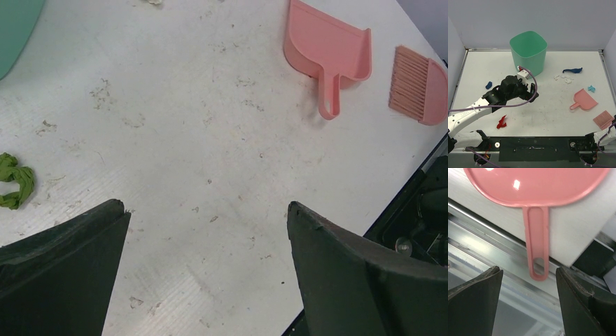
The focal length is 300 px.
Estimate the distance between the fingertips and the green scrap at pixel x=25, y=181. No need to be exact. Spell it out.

Two hundred twenty-six millimetres.

